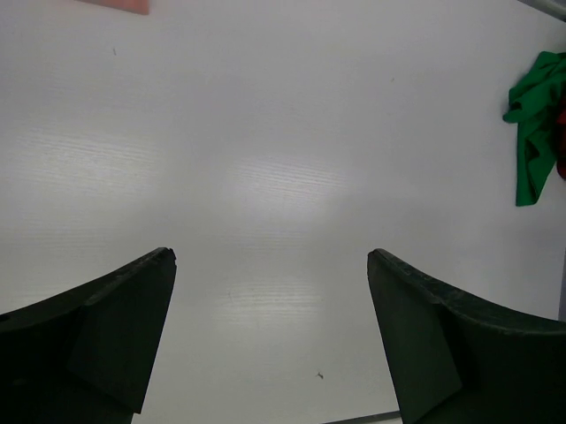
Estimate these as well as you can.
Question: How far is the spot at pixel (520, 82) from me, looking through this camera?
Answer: Looks like 58.9 centimetres.

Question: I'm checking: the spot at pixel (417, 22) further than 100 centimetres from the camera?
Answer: no

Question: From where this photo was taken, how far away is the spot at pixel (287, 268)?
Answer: Close to 45.6 centimetres.

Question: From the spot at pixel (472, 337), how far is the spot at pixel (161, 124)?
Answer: Around 38.9 centimetres.

